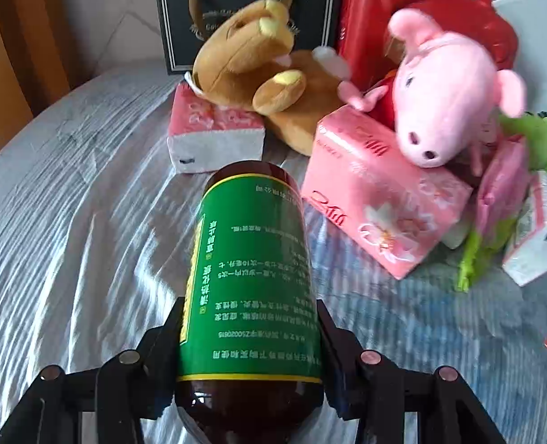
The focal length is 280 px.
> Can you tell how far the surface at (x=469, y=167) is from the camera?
Approx. 6.8 inches
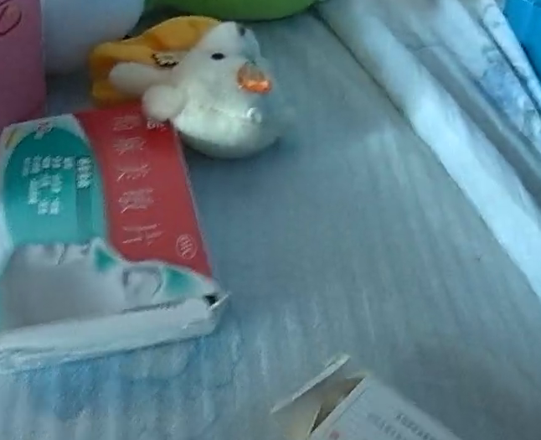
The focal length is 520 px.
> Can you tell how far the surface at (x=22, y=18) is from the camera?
Approx. 6.8 inches
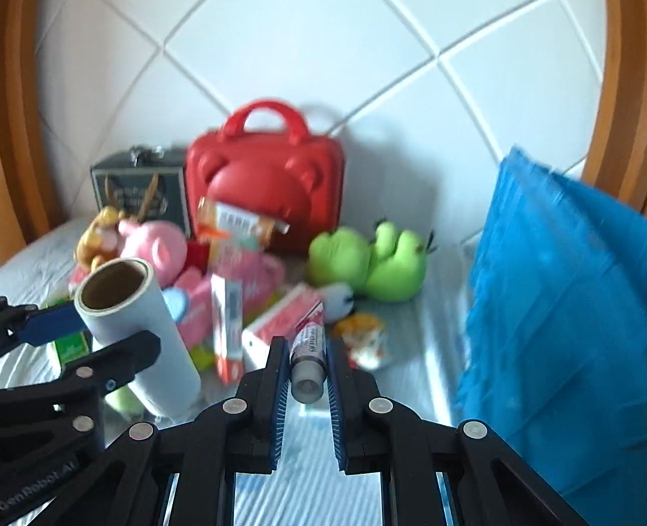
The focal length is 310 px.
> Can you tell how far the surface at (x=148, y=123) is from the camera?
Approx. 23.5 inches
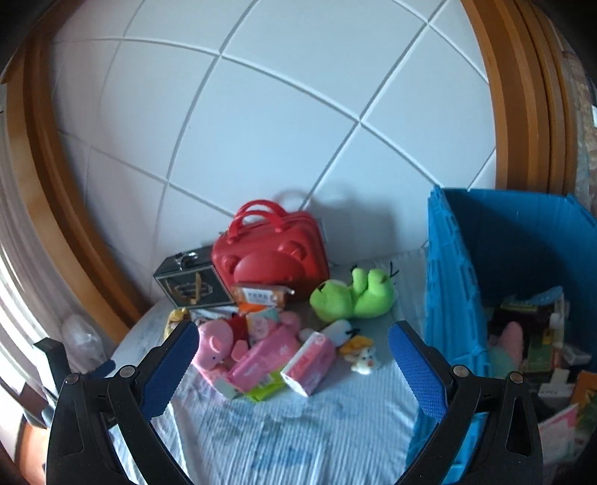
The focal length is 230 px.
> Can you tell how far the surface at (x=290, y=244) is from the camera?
Approx. 21.3 inches
